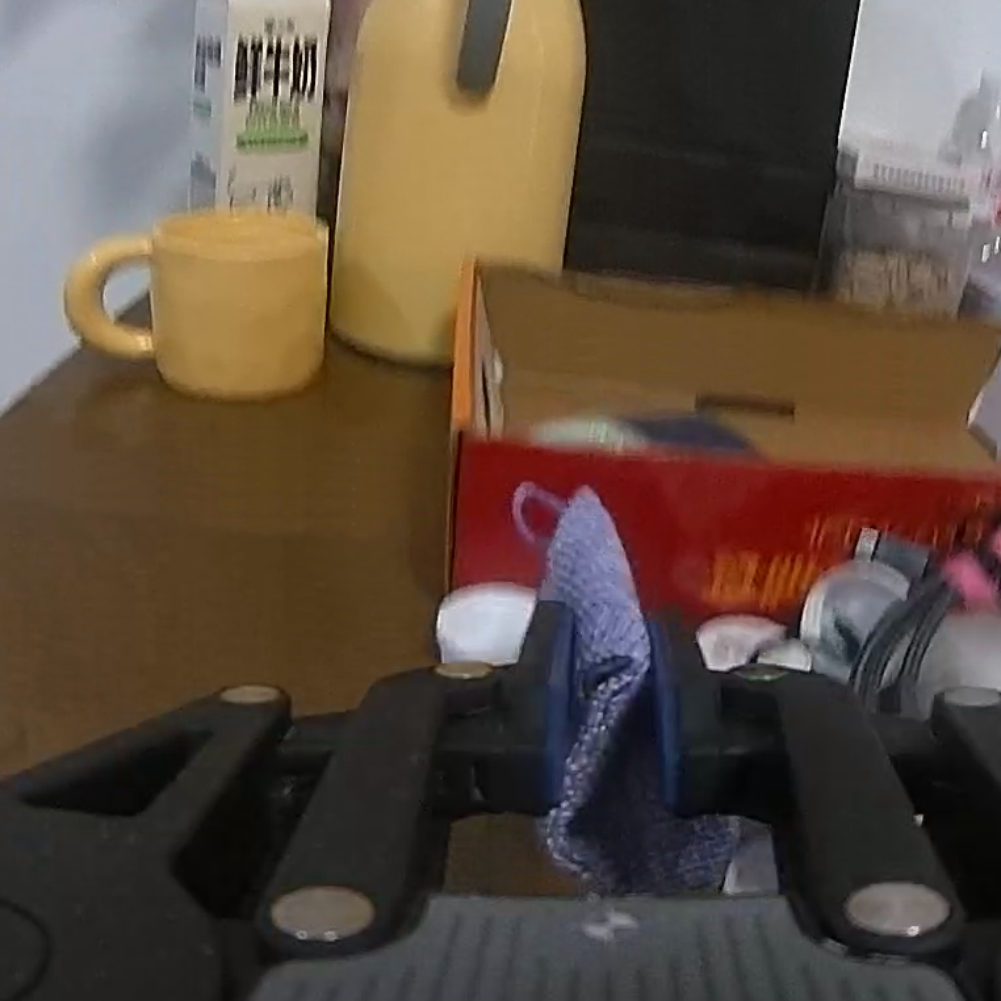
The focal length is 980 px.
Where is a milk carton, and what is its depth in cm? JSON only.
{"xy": [264, 13], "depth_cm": 56.1}
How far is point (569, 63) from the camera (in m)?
0.54
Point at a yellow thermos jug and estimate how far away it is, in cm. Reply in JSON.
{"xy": [469, 50], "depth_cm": 47.7}
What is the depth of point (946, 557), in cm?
30.5
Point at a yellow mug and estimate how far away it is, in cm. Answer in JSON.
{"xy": [235, 281], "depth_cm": 45.5}
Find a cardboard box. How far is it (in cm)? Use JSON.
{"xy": [899, 423], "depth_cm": 57.2}
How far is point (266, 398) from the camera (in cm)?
48.0
